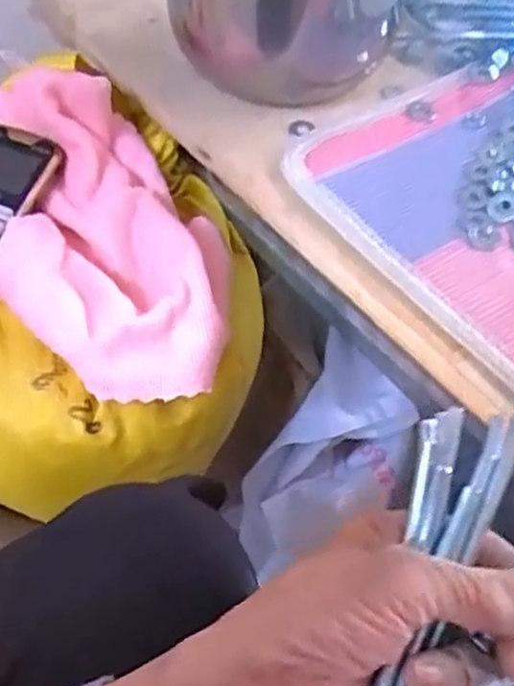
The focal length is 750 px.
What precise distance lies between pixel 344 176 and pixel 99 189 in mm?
168

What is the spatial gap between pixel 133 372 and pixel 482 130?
0.922 ft

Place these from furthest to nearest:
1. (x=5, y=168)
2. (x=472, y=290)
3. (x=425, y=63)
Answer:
(x=425, y=63) → (x=5, y=168) → (x=472, y=290)

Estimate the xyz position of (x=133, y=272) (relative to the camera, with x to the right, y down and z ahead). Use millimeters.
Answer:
(-79, -44, 490)

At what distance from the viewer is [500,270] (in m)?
0.43

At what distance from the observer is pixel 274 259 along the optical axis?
559 millimetres

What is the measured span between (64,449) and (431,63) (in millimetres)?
392

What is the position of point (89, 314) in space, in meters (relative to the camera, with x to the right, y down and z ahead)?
(-0.101, -0.016, 0.459)

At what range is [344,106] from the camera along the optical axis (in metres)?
0.53

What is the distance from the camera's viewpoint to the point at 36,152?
1.672ft

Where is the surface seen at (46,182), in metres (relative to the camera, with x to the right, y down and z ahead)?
(-0.140, -0.105, 0.516)

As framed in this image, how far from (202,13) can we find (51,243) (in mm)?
185

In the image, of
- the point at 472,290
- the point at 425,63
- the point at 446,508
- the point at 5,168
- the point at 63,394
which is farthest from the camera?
the point at 425,63

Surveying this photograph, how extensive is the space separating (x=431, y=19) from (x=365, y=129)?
0.18 m

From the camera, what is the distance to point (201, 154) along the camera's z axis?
50.2 cm

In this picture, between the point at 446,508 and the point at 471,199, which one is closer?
the point at 446,508

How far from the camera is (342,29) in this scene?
0.51m

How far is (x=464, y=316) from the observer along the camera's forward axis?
40.5 centimetres

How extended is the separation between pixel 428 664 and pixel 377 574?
3.7 cm

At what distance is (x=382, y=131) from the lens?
1.658 ft

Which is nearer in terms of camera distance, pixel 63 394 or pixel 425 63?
pixel 63 394

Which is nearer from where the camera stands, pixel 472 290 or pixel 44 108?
pixel 472 290

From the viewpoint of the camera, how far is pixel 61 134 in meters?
0.51
